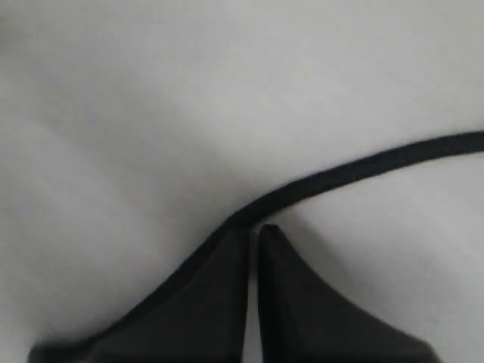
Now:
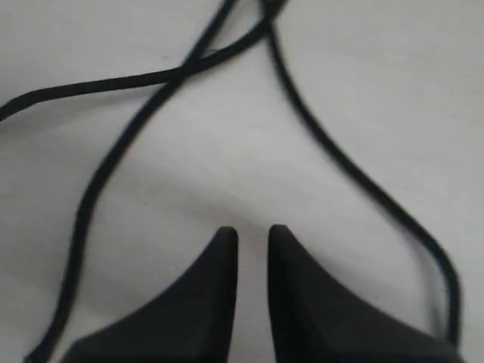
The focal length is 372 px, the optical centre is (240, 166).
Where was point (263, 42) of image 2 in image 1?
out of view
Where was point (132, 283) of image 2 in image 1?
out of view
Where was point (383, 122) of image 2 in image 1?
out of view
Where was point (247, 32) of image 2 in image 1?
out of view
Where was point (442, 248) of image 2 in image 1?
out of view
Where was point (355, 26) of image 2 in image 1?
out of view
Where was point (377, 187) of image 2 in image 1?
out of view
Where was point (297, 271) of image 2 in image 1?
on the gripper
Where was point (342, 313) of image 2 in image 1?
on the gripper
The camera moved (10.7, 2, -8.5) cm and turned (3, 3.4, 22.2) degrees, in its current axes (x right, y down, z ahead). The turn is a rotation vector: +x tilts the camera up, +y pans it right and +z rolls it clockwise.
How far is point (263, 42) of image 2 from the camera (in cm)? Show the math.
Same point in image 1: out of view, so can't triangulate
Estimated depth ≈ 21.7 cm
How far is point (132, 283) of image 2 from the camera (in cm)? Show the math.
Same point in image 1: out of view, so can't triangulate
Estimated depth ≈ 21.0 cm
